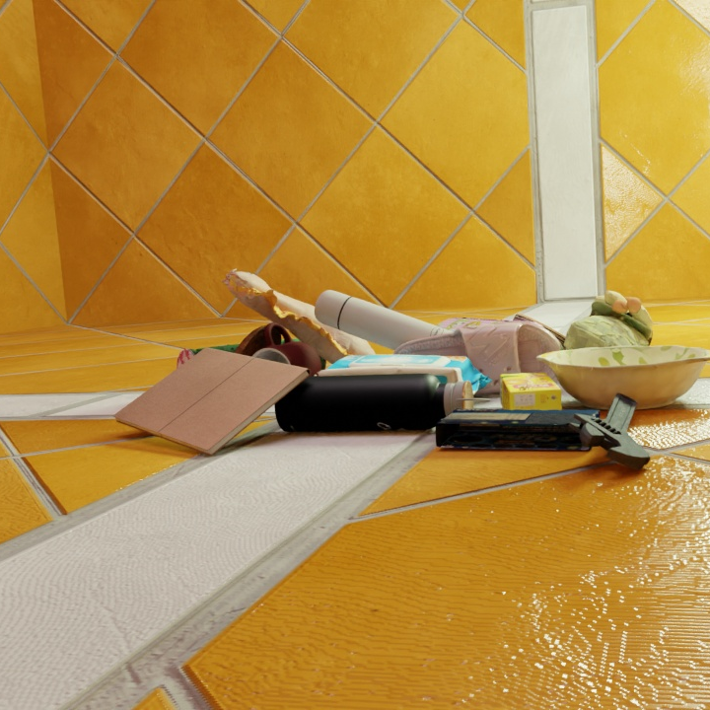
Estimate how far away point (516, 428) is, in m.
0.870
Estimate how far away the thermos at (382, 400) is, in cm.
98.0
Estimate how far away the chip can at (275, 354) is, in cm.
137.9
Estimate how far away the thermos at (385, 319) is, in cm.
127.2
